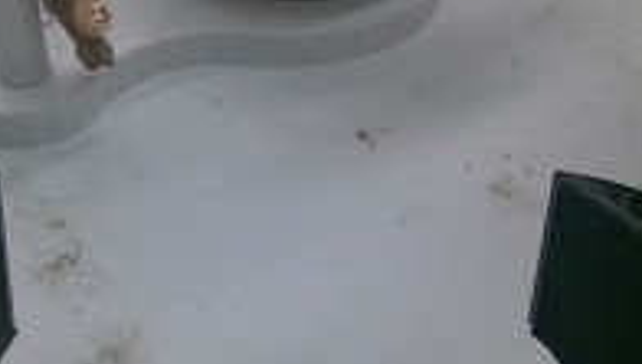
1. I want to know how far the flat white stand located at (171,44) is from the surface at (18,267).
11.8 cm
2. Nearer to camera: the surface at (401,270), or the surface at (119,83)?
The surface at (401,270)
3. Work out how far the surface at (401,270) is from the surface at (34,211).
12.0 cm
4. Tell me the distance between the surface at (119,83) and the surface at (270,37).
6.4 cm
